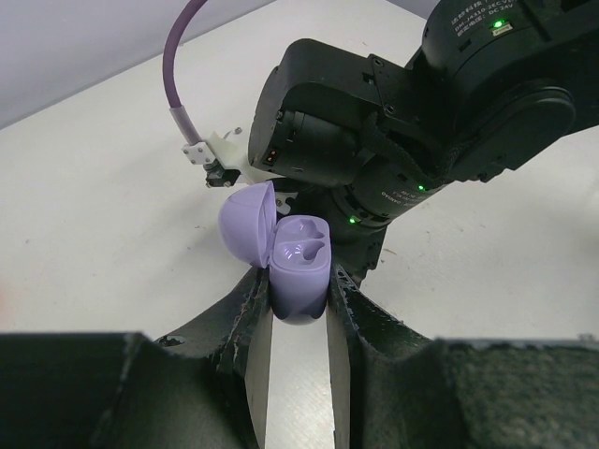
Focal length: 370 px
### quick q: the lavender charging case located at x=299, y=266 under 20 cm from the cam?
yes

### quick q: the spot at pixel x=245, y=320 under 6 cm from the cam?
no

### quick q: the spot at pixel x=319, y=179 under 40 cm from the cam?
yes

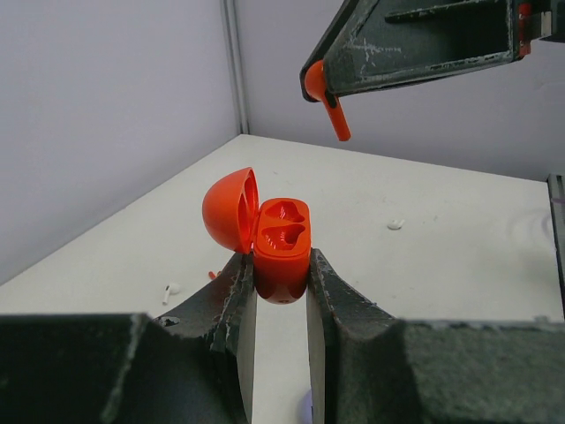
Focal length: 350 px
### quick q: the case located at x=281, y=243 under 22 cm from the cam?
yes

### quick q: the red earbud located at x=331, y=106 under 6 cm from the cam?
no

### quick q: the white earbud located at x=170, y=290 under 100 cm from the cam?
yes

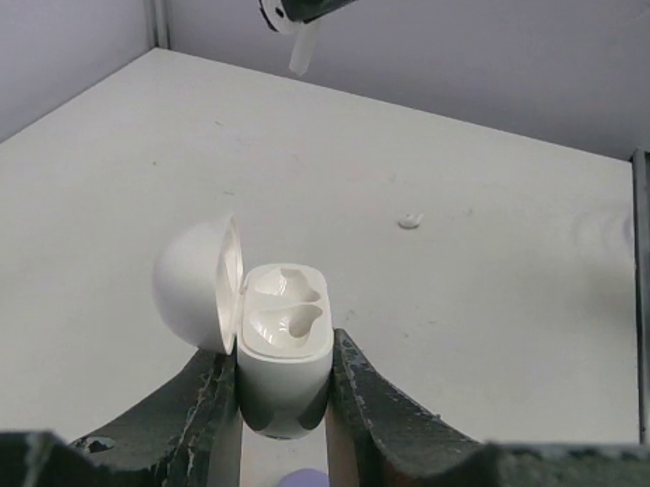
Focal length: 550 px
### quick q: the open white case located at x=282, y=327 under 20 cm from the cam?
yes

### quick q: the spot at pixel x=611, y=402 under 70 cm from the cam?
yes

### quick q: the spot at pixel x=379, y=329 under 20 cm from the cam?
no

